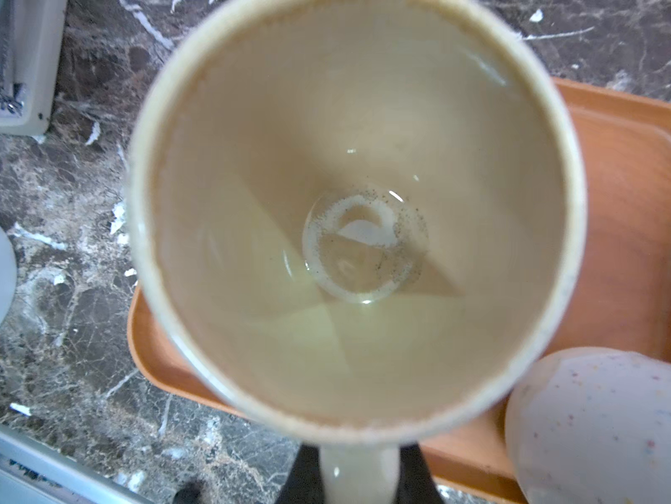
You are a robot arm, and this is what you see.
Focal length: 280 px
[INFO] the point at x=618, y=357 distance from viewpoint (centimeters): 11.4
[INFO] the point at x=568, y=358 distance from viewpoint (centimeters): 12.8
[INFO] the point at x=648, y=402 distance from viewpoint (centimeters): 8.5
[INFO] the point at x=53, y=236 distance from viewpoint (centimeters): 20.5
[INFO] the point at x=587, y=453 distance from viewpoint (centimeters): 8.9
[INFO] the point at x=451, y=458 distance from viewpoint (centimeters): 15.7
